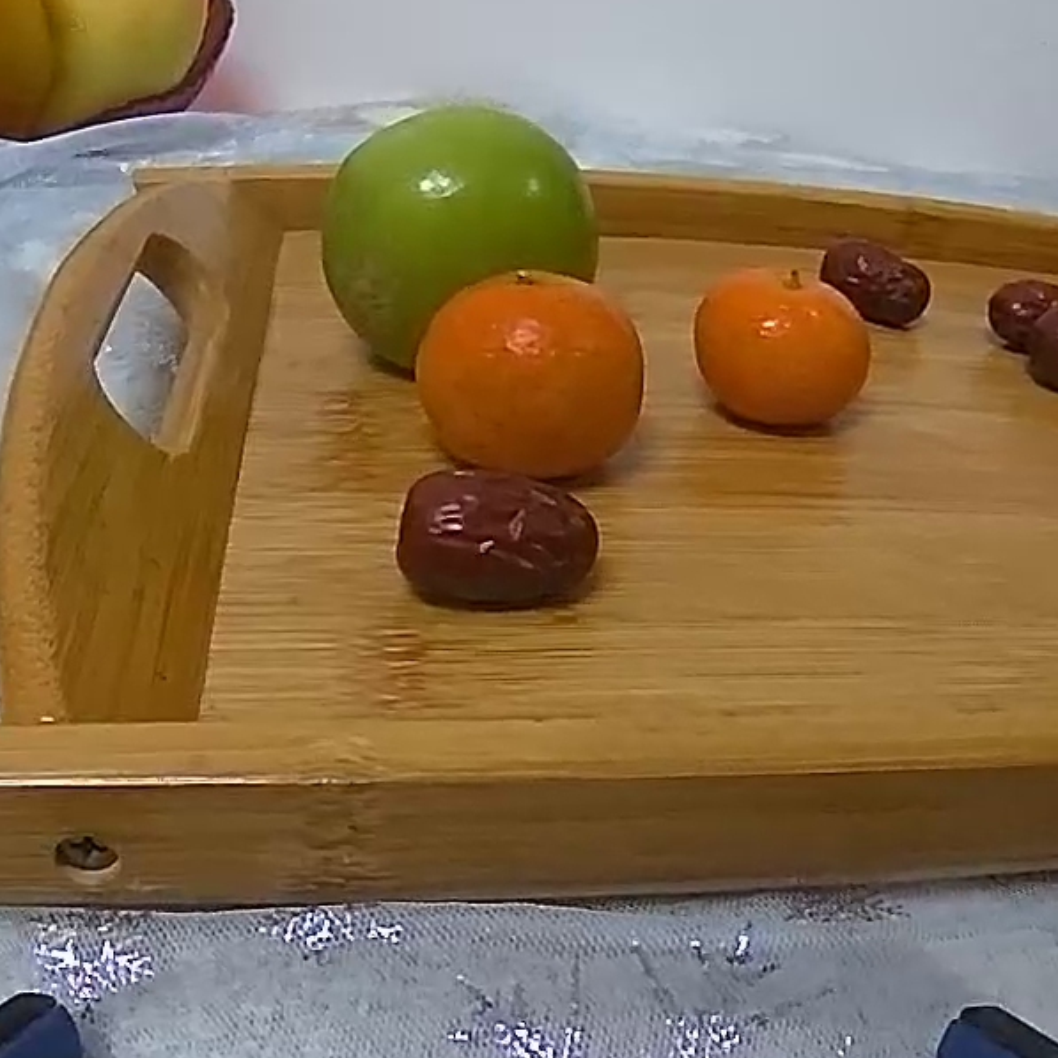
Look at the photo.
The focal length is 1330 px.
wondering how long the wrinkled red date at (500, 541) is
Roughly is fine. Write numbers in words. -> Three centimetres
